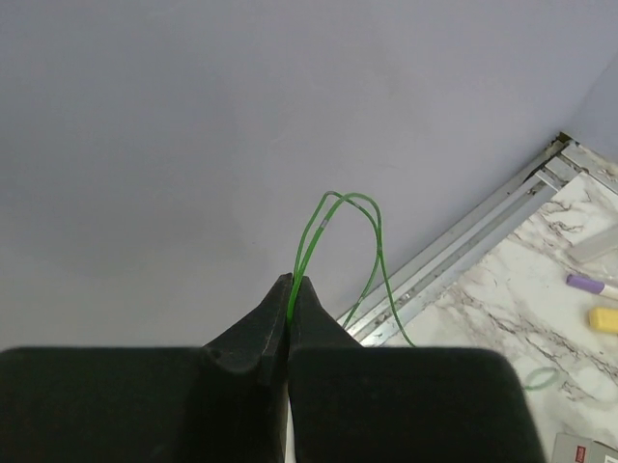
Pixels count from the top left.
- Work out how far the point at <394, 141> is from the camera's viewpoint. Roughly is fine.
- Approx. 8 inches.
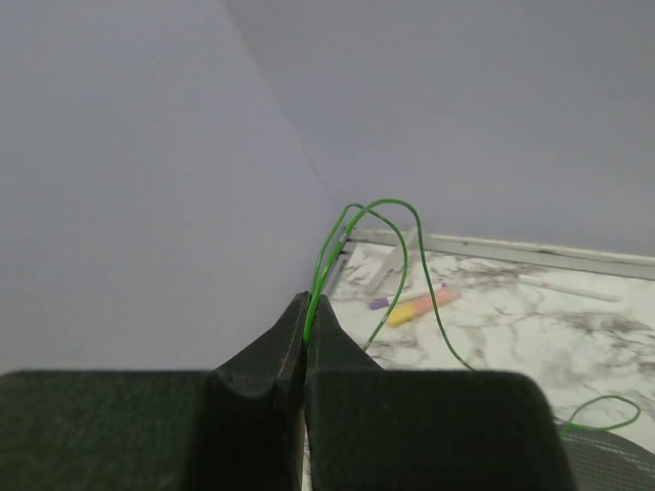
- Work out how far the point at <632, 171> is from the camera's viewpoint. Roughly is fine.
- Approx. 18 inches.
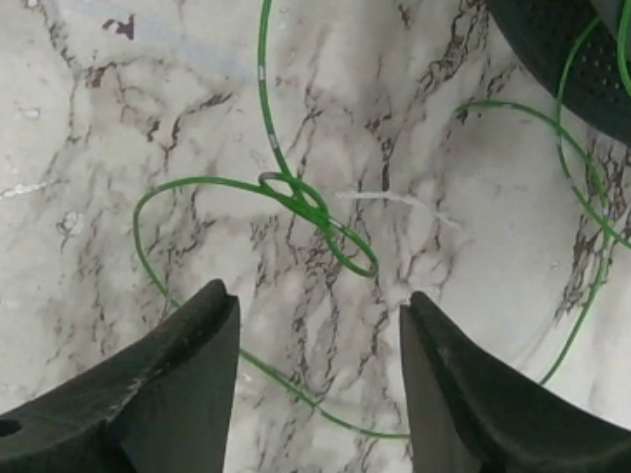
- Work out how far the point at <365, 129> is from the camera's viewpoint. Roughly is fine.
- Approx. 8 inches.
